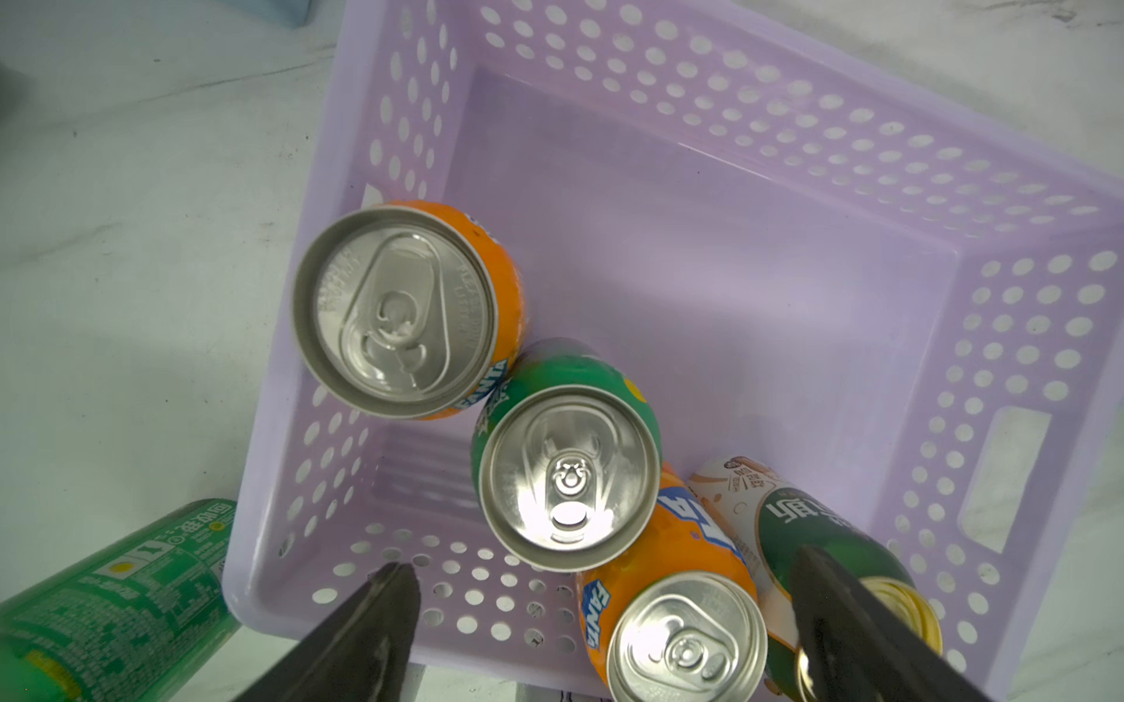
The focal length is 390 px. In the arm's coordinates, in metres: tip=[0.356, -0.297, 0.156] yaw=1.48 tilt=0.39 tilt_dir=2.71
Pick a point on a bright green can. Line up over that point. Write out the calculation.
Bright green can: pixel (568, 451)
Spot straight below the gripper: (570, 522)
Offset right in the image ~ -0.001 m
Offset up in the image ~ 0.020 m
Image right, in the arm's axes = (cos(yaw), sin(yaw)) = (cos(1.48), sin(1.48)) = (0.091, 0.996)
Image up, in the arm's axes = (-sin(yaw), cos(yaw)) = (-0.996, 0.091)
Move = offset right * image right + offset up * image up = -0.001 * (0.091, 0.996) + 0.020 * (-0.996, 0.091) = (-0.020, 0.001) m
New position = tip + move = (0.356, -0.297) + (-0.020, 0.001) = (0.336, -0.296) m
Length of the move = sqrt((-0.020)**2 + 0.001**2) = 0.02002 m
Lined up before the move (within 0.02 m)? 0.02002 >= 0.02, so no
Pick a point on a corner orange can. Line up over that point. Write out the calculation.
Corner orange can: pixel (407, 288)
Spot straight below the gripper: (570, 522)
Offset right in the image ~ -0.044 m
Offset up in the image ~ 0.065 m
Image right, in the arm's axes = (cos(yaw), sin(yaw)) = (cos(1.48), sin(1.48)) = (0.091, 0.996)
Image up, in the arm's axes = (-sin(yaw), cos(yaw)) = (-0.996, 0.091)
Move = offset right * image right + offset up * image up = -0.044 * (0.091, 0.996) + 0.065 * (-0.996, 0.091) = (-0.069, -0.038) m
New position = tip + move = (0.356, -0.297) + (-0.069, -0.038) = (0.287, -0.335) m
Length of the move = sqrt((-0.069)**2 + (-0.038)**2) = 0.079 m
Lined up before the move (within 0.02 m)? 0.079 >= 0.02, so no
